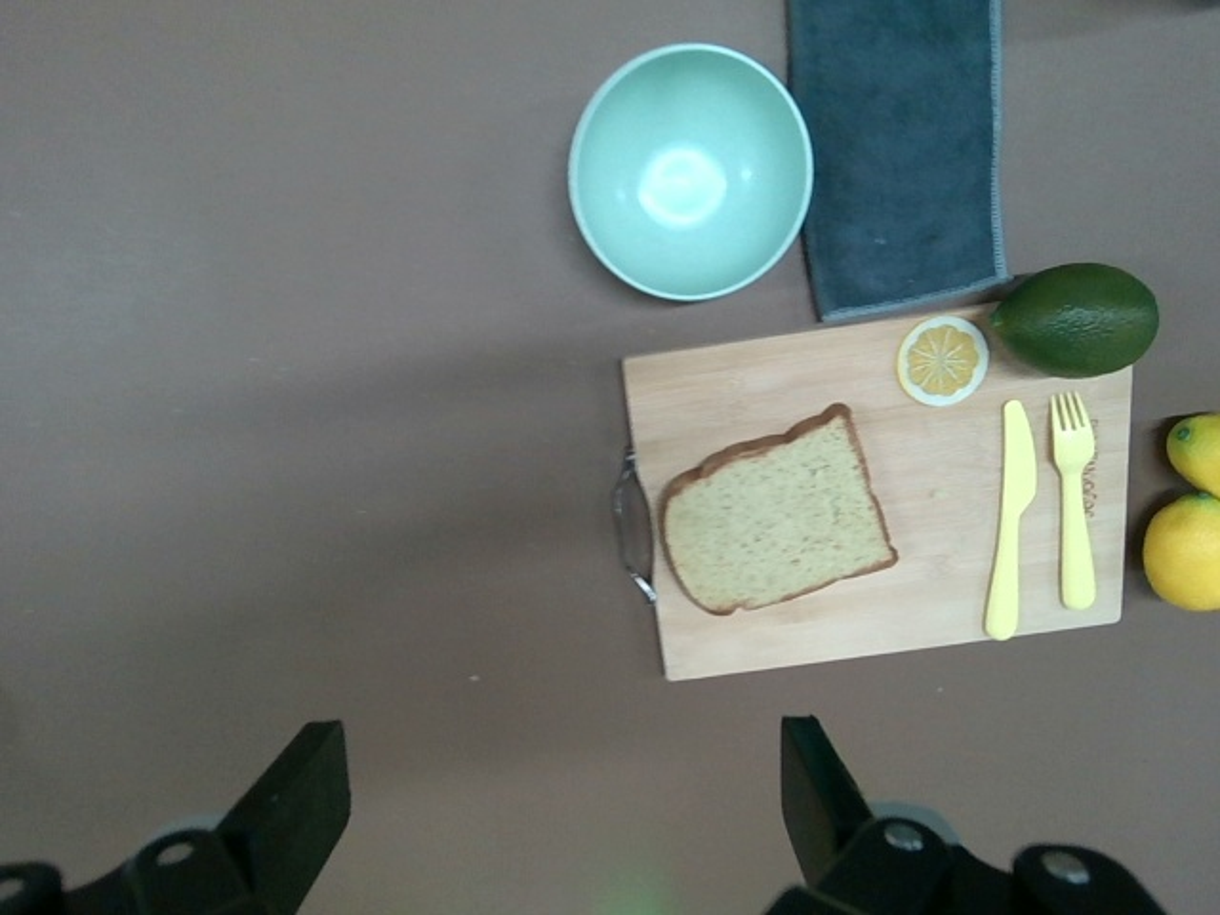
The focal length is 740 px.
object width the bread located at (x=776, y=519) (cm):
14.1
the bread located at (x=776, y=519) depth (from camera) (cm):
48.4
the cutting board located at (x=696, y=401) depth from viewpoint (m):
0.479
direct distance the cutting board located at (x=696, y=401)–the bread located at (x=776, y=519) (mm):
94
